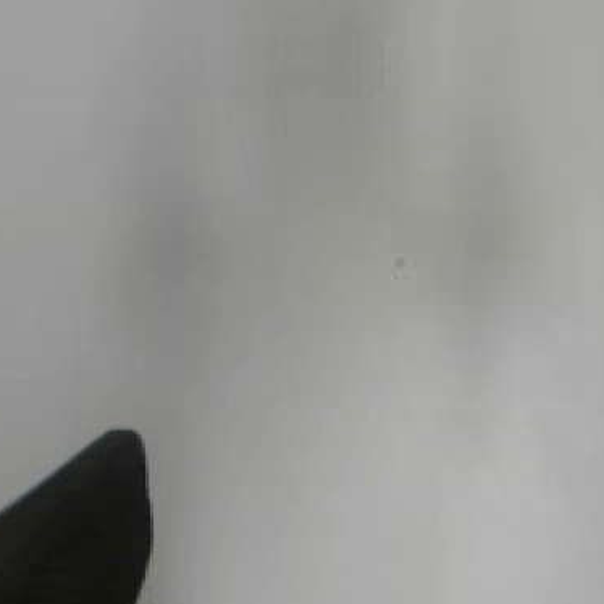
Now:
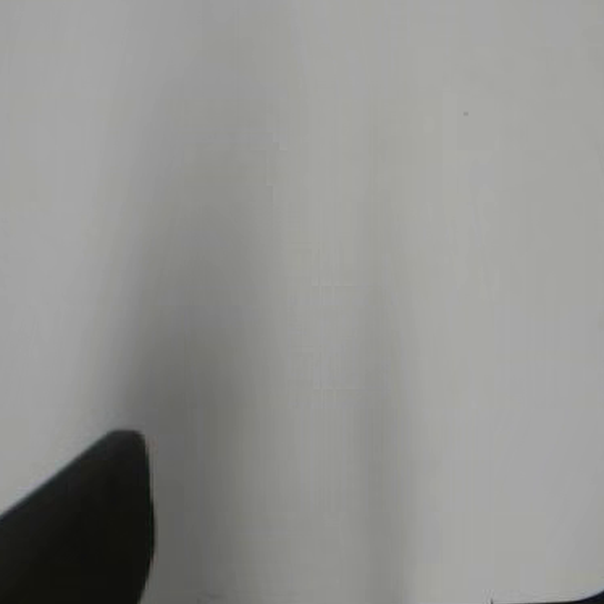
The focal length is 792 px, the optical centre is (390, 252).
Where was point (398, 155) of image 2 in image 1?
[317, 260]
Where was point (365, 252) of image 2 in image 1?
[269, 406]
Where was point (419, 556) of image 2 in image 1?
out of view
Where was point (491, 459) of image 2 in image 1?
out of view
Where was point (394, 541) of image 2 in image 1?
out of view
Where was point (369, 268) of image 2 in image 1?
[273, 430]
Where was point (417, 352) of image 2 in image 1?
[331, 548]
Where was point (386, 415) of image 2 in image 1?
out of view
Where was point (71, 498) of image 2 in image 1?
on the gripper
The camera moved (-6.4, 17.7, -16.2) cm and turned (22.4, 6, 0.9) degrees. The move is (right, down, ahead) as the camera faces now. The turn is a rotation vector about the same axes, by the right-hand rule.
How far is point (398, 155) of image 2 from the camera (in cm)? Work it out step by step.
In image 1: (317, 260)
Lens distortion: small
Without the rotation = (317, 260) rotated by (-22.4, -6, -0.9) degrees = (224, 593)
Shift in y = 593 - 155 = 438 px
Pixels from centre = 593 - 252 = 341 px
Depth = (focal length × move down - pixels from centre × move ahead) / shift = (792 × 17.7 - 341 × (-16.2)) / 438 = (14018.4 - (-5524.2)) / 438 = 19542.6 / 438 = 44.6 cm
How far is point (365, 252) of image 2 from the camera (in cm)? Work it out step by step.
In image 1: (269, 406)
Lens distortion: small
Without the rotation = (269, 406) rotated by (-22.4, -6, -0.9) degrees = (157, 787)
Shift in y = 787 - 252 = 535 px
Pixels from centre = 787 - 252 = 535 px
Depth = (focal length × move down - pixels from centre × move ahead) / shift = (792 × 17.7 - 535 × (-16.2)) / 535 = (14018.4 - (-8667)) / 535 = 22685.4 / 535 = 42.4 cm
